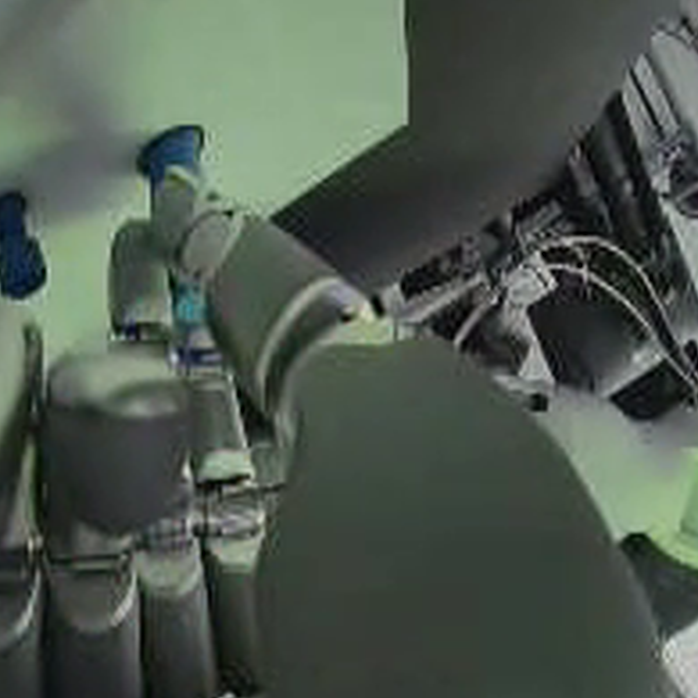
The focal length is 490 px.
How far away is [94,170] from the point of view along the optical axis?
12.4cm

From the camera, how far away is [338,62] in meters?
0.161

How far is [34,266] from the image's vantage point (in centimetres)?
10.6

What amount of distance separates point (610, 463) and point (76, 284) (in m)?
0.411

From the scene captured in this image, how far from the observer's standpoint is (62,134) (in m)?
0.105

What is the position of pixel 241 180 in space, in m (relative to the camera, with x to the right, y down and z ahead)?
(-0.042, -0.055, 0.187)

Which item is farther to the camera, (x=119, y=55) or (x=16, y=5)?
(x=119, y=55)

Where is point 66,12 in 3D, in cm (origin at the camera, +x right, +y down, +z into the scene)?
(-5.6, -5.8, 8.1)

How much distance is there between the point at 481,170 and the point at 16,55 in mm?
359

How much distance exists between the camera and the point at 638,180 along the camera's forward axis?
519 mm

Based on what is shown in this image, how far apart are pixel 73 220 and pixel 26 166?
0.033 m

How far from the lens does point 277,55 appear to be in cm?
13.9

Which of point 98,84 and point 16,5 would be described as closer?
point 16,5

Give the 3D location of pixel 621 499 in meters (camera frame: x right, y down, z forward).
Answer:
(0.246, 0.101, 0.388)

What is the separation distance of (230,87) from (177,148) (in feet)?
0.078

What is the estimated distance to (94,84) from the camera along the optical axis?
0.101m

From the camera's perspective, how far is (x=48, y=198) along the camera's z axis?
120mm

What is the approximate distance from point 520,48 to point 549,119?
153 millimetres

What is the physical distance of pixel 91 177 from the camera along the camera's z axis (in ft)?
0.414

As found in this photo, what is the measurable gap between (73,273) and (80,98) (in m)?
0.078
